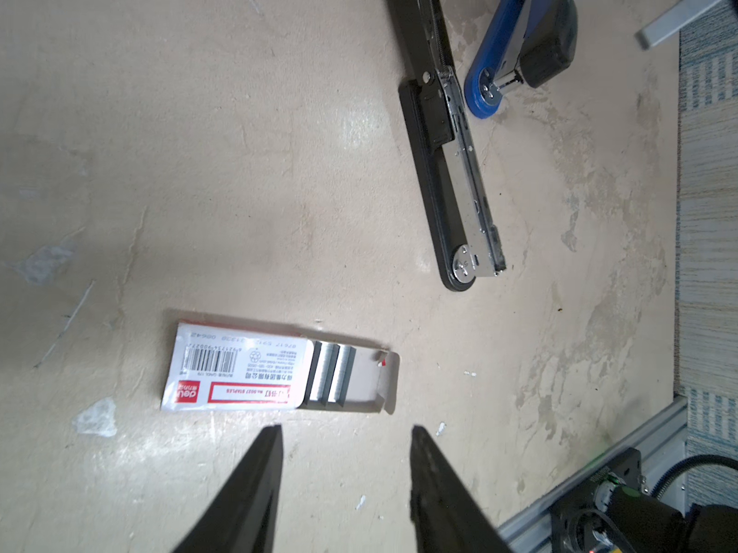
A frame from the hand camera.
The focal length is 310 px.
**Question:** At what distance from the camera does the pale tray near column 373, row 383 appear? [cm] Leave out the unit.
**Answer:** 21.3

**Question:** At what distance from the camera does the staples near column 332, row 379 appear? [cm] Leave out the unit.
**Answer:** 19.3

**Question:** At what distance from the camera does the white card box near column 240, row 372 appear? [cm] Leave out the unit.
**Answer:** 15.9

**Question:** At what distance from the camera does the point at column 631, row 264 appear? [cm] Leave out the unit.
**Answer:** 44.3

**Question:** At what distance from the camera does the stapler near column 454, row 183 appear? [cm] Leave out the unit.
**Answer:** 22.7

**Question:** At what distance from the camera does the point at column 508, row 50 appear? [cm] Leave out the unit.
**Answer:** 24.9

